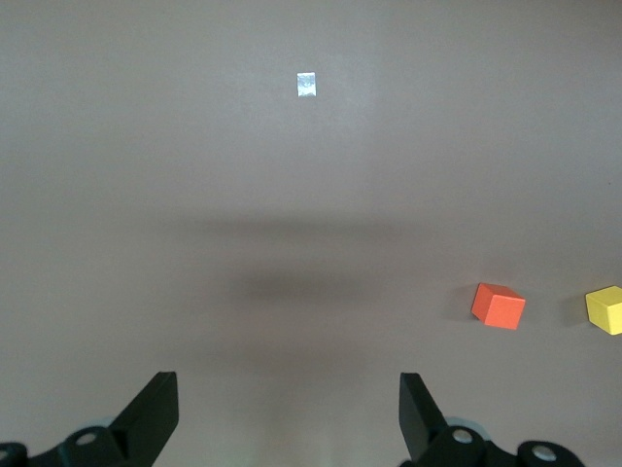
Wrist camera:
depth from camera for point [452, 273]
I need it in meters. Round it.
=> about 0.58 meters
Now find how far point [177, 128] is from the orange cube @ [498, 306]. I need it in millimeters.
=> about 518 millimeters
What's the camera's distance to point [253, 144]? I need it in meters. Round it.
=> about 0.52 meters
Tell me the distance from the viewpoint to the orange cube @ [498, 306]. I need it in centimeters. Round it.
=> about 54 centimeters
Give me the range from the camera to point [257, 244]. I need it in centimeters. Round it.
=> about 56 centimeters
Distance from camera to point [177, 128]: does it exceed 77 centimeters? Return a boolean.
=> false
